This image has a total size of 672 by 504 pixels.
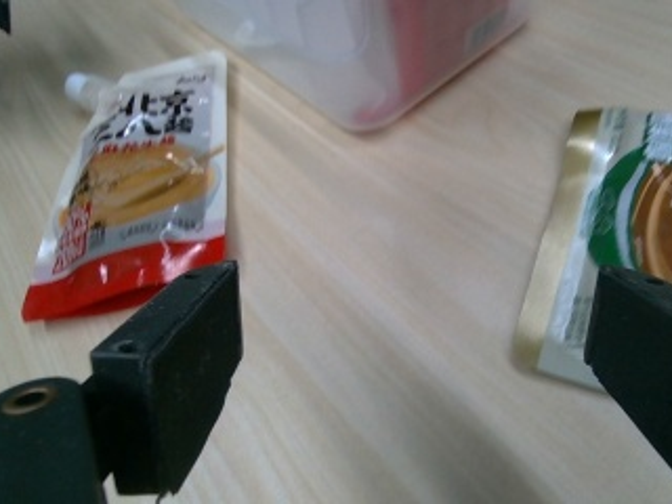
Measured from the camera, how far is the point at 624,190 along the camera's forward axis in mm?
161

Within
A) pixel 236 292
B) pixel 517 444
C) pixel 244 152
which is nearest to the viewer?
pixel 236 292

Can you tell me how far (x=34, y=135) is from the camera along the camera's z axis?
0.969ft

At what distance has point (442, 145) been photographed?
0.212 m

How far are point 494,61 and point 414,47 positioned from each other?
0.212 feet

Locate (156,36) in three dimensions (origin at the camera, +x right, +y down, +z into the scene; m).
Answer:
(-0.125, -0.151, 0.328)

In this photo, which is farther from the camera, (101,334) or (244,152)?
(244,152)

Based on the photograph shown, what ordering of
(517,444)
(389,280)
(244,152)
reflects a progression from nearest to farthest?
1. (517,444)
2. (389,280)
3. (244,152)

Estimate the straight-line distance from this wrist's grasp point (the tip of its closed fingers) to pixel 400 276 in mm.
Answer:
69

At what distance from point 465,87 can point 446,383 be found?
0.500 feet

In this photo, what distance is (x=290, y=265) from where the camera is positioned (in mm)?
195

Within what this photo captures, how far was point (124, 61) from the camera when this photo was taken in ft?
1.047

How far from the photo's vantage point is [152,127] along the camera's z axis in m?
0.247

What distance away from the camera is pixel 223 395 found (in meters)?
0.089

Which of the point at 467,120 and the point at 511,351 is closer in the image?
the point at 511,351

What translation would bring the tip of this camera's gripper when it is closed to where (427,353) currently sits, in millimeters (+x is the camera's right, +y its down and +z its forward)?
(16, 30, 49)

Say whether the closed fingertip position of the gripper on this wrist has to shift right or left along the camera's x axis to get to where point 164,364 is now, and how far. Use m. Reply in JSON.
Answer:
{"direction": "left", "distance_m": 0.042}

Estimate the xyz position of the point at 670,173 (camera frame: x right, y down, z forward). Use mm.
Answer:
(121, -28, 155)

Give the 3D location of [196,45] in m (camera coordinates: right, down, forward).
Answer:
(-0.092, -0.138, 0.310)

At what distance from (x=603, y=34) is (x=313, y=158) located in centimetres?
16.5

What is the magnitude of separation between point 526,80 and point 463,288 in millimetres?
122

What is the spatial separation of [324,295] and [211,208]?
0.070m

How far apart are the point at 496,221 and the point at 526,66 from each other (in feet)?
0.327

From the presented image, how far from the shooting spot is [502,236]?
17.8 centimetres

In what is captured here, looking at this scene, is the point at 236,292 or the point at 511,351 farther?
the point at 511,351

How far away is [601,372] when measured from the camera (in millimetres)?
88

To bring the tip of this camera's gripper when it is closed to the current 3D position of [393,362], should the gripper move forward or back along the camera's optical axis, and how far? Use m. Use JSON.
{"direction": "forward", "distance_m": 0.051}
